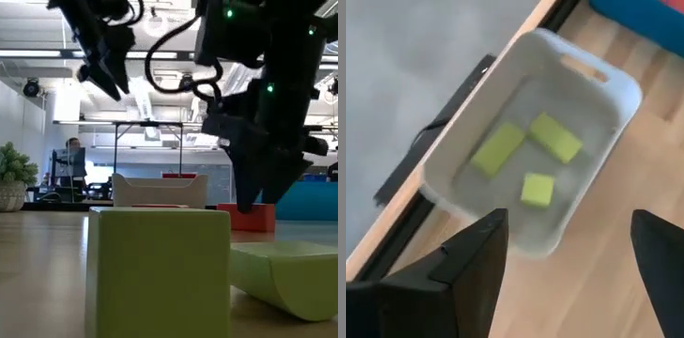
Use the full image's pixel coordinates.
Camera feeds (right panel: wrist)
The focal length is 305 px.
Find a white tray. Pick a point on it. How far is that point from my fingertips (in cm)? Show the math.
Where the fingertips would meet: pixel (576, 224), depth ≈ 11.0 cm
White tray: pixel (616, 89), depth ≈ 31.2 cm
Ahead = object depth - fingertip depth = 31.2 - 11.0 = 20.2 cm
Right of the fingertips ≈ 6.0 cm
Down from the fingertips ≈ -10.4 cm
Straight-line distance = sqrt(ahead^2 + right^2 + down^2) = sqrt(20.2^2 + 6.0^2 + (-10.4)^2) = 23.5 cm
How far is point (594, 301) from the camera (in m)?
0.320
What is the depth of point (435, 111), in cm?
124.8
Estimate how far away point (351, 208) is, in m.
1.164
